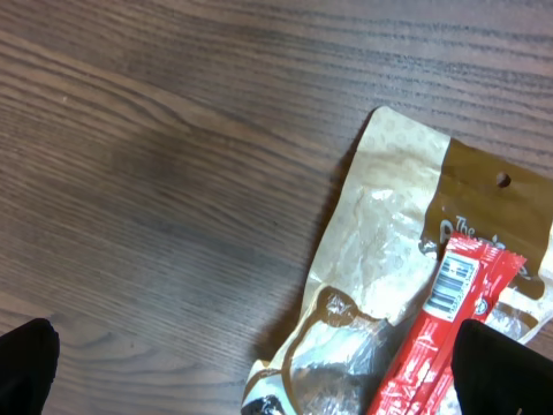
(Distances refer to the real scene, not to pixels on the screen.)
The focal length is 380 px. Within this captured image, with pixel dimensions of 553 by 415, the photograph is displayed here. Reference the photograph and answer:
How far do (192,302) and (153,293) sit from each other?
1.01 inches

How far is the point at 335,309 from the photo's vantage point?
0.692ft

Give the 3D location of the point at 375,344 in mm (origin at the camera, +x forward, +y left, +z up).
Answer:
(213, -55, -76)

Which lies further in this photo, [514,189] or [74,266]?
[74,266]

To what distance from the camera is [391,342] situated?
0.21 meters

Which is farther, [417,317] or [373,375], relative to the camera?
[373,375]

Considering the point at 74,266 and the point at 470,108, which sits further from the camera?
the point at 74,266

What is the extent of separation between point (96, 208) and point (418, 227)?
0.600 ft

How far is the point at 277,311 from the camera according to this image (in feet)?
0.77

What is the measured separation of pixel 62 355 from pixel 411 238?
239 millimetres

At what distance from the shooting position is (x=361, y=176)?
0.682ft

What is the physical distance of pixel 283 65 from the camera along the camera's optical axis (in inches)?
7.74

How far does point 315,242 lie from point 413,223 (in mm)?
55

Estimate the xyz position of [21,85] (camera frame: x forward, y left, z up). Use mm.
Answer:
(200, 145, 69)

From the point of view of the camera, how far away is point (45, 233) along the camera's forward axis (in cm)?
22.3

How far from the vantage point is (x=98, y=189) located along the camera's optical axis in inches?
8.48

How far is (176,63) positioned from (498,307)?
8.30 inches

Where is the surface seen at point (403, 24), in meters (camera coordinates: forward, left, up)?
(0.191, -0.063, 0.091)

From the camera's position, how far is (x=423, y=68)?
196 mm

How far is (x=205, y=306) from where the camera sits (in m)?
0.23

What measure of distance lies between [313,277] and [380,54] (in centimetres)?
12.4
